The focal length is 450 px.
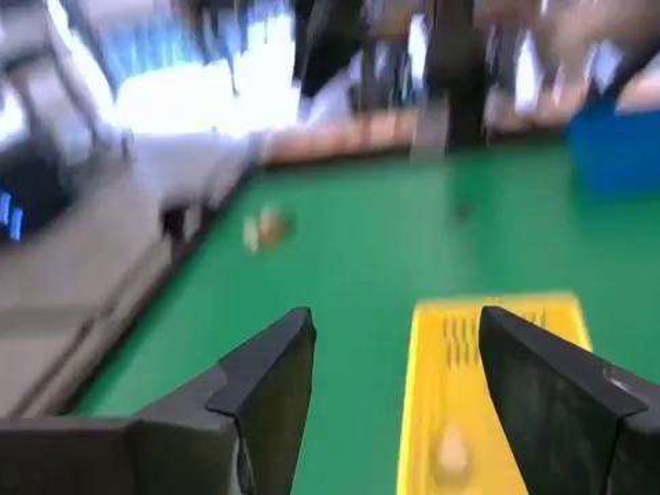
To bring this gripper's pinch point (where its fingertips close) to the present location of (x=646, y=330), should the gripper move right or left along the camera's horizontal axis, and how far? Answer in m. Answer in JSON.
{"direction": "right", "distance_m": 0.223}

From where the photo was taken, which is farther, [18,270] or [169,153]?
[169,153]

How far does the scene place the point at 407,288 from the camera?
1.420ft

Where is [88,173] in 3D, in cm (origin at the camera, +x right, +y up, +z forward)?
(-184.6, 56.3, 350.8)

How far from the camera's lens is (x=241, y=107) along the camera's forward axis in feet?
11.81

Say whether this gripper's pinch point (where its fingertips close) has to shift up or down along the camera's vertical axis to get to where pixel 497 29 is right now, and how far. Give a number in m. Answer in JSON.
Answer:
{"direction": "up", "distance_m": 0.287}

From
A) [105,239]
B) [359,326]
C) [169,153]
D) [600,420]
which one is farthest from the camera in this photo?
[169,153]

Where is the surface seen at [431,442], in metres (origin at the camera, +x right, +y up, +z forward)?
(0.065, -0.124, 0.278)

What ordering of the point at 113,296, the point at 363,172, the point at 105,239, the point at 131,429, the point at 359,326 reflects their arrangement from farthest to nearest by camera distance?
the point at 105,239, the point at 113,296, the point at 363,172, the point at 359,326, the point at 131,429

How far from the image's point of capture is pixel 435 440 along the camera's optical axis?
28.5cm

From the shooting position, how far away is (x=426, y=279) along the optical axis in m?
0.43

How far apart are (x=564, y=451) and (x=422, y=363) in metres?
0.24

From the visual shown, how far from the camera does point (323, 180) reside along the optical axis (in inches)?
26.34

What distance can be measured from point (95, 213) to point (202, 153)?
2.682 ft

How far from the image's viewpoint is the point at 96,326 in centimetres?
187.6

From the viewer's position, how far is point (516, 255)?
0.43 metres

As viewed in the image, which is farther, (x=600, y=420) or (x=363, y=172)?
(x=363, y=172)

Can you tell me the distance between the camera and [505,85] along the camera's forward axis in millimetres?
585

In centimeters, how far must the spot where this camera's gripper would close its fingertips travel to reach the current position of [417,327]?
21.1

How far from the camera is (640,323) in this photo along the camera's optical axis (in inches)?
12.84

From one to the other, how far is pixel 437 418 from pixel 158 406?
0.28 m

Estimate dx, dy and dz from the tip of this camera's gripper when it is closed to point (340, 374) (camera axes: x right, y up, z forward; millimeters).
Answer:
(-7, -86, 262)

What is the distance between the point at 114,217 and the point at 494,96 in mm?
2624

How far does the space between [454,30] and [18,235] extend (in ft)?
9.80

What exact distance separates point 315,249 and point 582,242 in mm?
284

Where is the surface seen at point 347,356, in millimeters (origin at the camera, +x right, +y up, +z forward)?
(15, -95, 384)

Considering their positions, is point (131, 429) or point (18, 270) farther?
point (18, 270)
